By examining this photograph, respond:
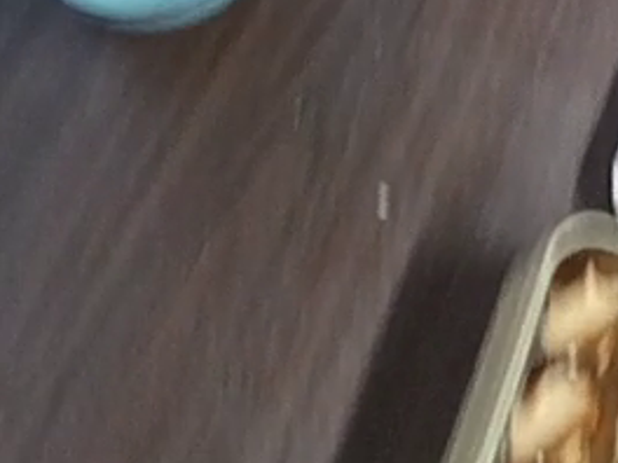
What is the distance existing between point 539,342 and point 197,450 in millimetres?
142

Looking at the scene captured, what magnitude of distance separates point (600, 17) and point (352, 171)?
0.142m

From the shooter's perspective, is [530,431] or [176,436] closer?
[530,431]

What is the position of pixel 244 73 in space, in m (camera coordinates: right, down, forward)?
(-0.029, -0.070, 0.345)

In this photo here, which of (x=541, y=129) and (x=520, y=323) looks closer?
(x=520, y=323)

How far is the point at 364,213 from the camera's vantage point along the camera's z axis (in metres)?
0.331

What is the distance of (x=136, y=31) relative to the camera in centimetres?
35.0

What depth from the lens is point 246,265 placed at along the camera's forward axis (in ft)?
1.074

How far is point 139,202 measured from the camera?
33.4 centimetres

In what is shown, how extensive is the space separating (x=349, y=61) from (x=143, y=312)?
141 millimetres

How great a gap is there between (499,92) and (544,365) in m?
0.129

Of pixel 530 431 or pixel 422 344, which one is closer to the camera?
pixel 530 431

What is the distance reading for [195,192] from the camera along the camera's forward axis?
0.334 metres

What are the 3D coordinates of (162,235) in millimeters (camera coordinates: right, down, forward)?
(-62, 2, 331)

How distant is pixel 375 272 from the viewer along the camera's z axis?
1.068 feet

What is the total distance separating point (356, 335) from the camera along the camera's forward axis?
320 millimetres

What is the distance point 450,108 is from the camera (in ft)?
1.112

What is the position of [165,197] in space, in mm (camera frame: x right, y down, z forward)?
(-62, -14, 334)

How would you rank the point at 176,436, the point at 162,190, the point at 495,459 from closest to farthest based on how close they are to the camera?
the point at 495,459, the point at 176,436, the point at 162,190

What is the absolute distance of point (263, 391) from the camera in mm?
316

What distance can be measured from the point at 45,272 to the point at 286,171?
11.4cm

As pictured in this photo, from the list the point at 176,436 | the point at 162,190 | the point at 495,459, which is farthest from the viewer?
the point at 162,190
